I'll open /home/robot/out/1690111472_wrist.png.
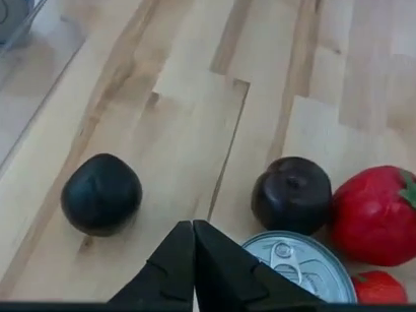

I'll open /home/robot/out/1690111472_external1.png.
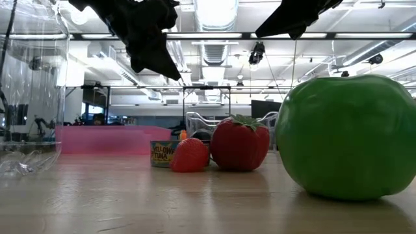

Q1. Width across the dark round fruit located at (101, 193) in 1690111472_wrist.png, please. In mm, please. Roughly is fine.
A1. 54 mm.

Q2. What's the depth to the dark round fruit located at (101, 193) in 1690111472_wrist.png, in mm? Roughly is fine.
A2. 215 mm.

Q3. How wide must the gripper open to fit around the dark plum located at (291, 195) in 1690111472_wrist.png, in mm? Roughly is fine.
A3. 51 mm.

